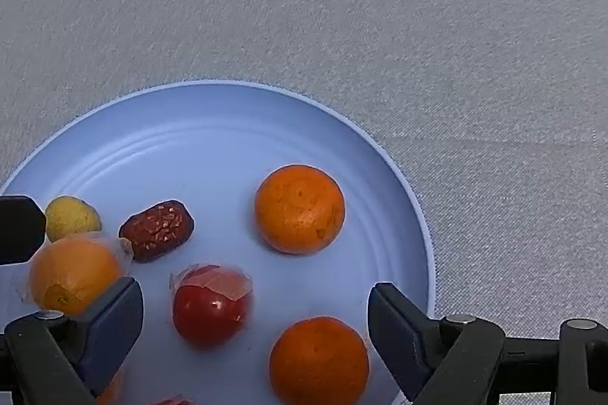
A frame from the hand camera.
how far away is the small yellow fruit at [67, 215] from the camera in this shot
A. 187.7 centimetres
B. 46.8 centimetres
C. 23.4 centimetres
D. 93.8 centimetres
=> C.
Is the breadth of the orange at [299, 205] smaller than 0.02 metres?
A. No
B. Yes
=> A.
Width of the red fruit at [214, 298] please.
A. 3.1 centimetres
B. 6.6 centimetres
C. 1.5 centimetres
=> A.
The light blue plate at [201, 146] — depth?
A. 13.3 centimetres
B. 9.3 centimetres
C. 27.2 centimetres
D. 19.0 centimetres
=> C.
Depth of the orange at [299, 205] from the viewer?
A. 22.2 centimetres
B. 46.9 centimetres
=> A.
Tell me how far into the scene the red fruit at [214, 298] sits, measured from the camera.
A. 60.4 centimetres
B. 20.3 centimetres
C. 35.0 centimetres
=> B.
